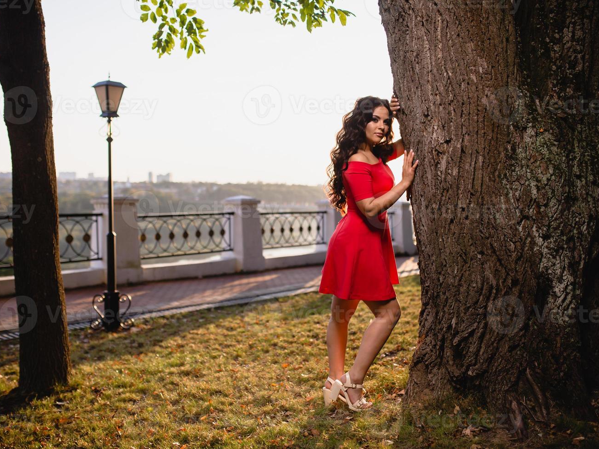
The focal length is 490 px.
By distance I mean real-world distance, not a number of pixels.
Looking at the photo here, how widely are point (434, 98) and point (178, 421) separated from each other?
2749 millimetres

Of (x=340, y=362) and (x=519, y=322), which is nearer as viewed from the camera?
(x=519, y=322)

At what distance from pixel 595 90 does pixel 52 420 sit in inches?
162

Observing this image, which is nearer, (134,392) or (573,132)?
(573,132)

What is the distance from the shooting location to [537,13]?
2684 millimetres

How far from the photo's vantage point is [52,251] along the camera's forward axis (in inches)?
155

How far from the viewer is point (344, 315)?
334cm

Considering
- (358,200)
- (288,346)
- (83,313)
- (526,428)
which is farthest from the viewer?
(83,313)

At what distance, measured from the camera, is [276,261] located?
1161 cm

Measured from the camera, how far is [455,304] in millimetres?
2861

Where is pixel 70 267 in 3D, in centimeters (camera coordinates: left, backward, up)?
(1448, -3061, -274)

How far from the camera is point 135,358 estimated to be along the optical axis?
16.7ft

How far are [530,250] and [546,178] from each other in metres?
0.39

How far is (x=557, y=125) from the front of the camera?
2622mm

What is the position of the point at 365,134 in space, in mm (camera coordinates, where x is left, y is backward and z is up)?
(-434, -3228, 594)

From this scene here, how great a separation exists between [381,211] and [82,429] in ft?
8.32

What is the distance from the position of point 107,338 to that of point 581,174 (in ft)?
17.5

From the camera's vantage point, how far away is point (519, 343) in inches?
106

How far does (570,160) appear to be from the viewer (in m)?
2.60

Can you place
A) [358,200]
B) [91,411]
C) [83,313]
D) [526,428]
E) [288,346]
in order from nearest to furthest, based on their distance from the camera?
1. [526,428]
2. [358,200]
3. [91,411]
4. [288,346]
5. [83,313]

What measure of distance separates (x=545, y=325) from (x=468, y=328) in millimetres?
399

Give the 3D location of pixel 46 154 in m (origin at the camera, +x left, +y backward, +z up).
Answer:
(2.03, -3.87, 0.56)

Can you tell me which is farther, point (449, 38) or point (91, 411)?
point (91, 411)
